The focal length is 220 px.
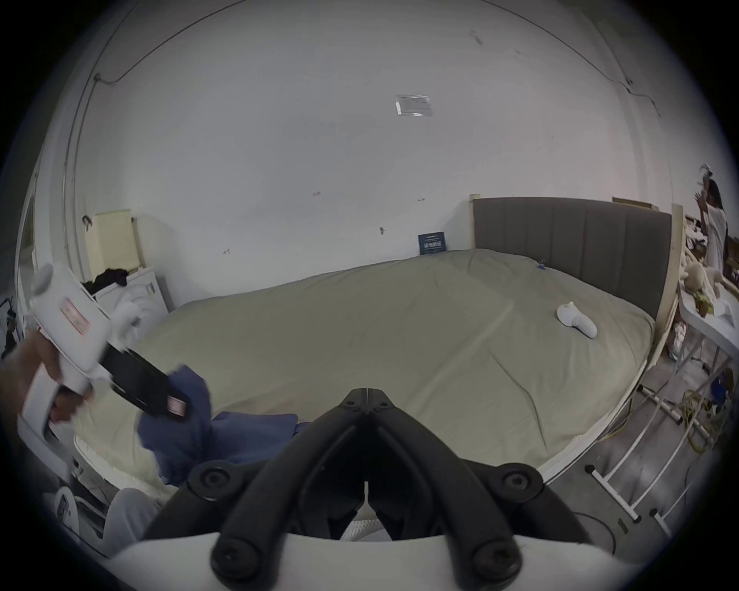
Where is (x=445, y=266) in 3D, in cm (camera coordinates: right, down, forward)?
(34.5, -13.7, 95.9)

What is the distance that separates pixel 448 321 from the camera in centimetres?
53.1

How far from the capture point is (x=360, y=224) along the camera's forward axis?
1.230 meters

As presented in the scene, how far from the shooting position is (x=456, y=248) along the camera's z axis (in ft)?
4.436

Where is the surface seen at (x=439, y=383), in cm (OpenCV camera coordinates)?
(12.3, 15.6, 35.6)

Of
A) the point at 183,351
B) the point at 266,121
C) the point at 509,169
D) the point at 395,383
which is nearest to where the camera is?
the point at 395,383

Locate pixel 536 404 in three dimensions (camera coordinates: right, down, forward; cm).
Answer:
(26.7, 17.4, 25.6)

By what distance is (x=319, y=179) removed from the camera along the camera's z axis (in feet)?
3.646

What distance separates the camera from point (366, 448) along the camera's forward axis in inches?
3.06

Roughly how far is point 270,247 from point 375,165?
782 millimetres

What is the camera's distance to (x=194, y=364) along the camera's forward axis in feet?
1.617

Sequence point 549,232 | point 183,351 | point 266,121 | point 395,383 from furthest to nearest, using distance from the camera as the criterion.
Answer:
point 266,121 > point 549,232 > point 183,351 > point 395,383

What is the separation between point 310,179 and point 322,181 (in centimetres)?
6.8

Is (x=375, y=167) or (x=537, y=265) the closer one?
(x=537, y=265)

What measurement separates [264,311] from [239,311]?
6.71 inches

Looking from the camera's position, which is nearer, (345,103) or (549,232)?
(549,232)

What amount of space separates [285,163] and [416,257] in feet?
3.102

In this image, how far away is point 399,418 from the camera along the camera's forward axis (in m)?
0.077

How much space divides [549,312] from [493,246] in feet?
2.275

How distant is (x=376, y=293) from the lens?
787mm

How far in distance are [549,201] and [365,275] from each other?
0.872 m

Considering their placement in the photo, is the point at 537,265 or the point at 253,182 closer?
the point at 537,265

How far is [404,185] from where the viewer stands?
1.181 m
